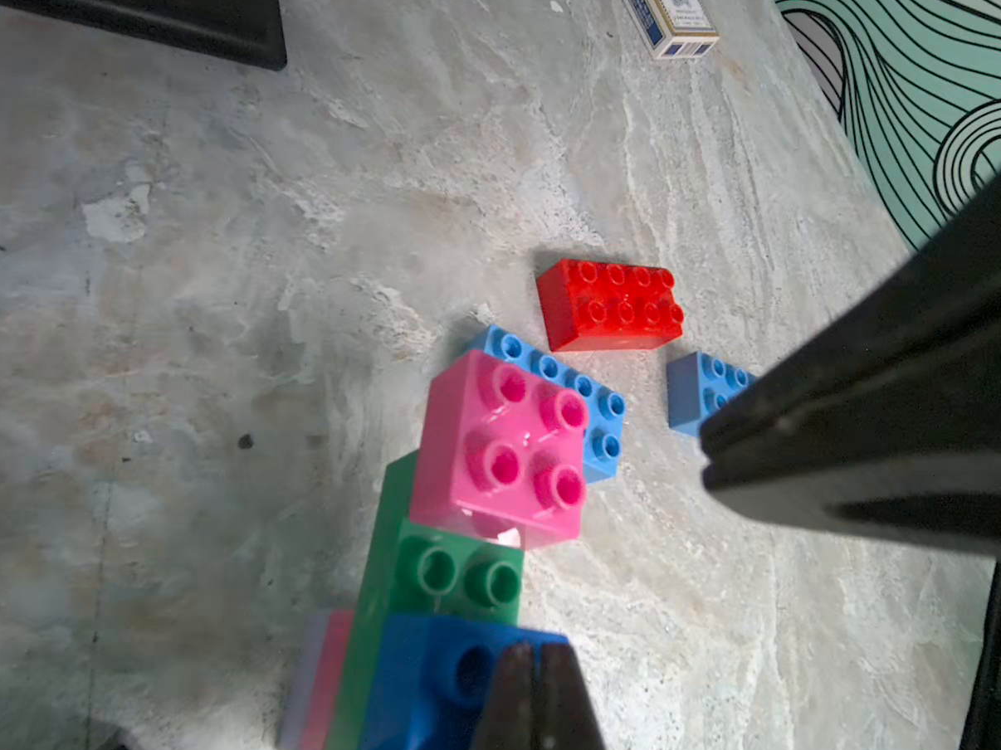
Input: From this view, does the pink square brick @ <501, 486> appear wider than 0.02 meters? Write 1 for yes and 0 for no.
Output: 1
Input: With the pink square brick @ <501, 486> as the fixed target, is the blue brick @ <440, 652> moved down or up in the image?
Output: up
